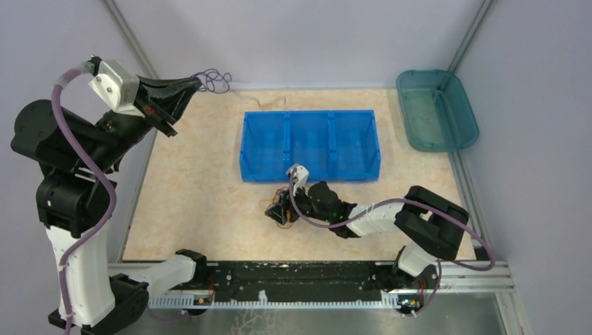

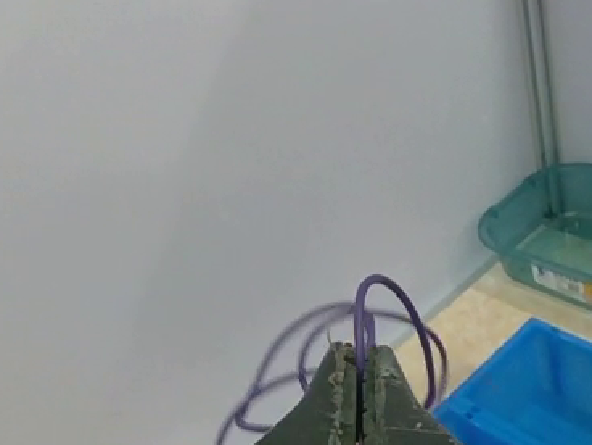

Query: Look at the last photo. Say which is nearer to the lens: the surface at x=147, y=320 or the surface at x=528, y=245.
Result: It's the surface at x=147, y=320.
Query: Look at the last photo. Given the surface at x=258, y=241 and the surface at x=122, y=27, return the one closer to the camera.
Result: The surface at x=122, y=27 is closer.
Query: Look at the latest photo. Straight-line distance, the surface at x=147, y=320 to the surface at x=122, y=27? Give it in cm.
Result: 30.7 centimeters
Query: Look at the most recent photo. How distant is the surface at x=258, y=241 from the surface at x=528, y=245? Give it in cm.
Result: Approximately 48.4 centimeters.
